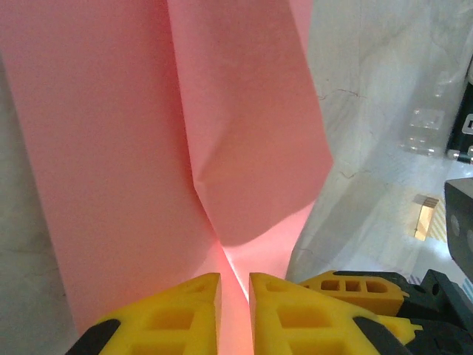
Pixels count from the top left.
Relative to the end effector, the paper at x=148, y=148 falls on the left.
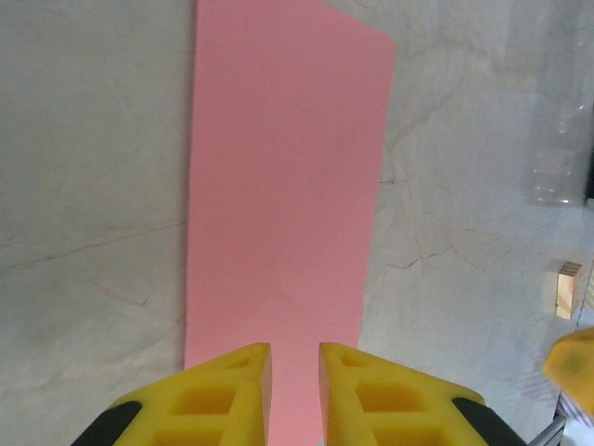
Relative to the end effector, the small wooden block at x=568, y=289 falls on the right.
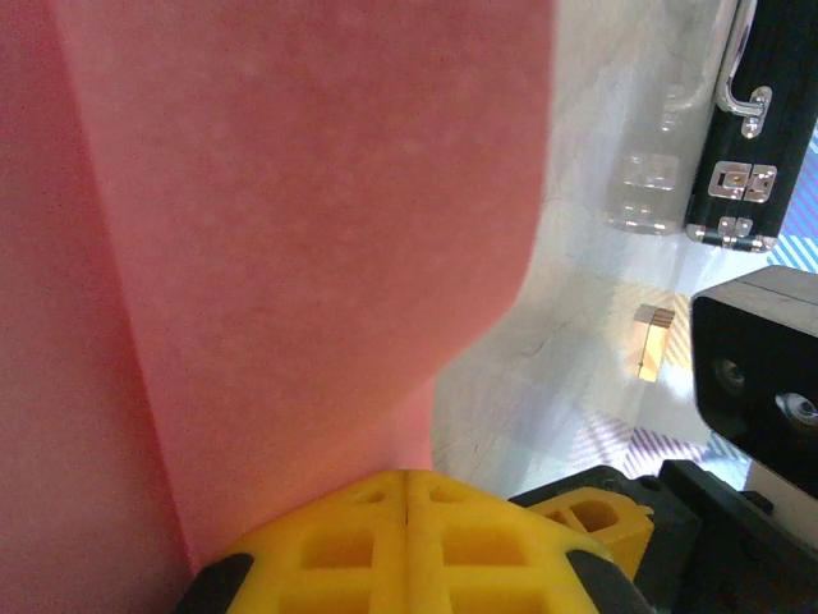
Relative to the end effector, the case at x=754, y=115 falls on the right.
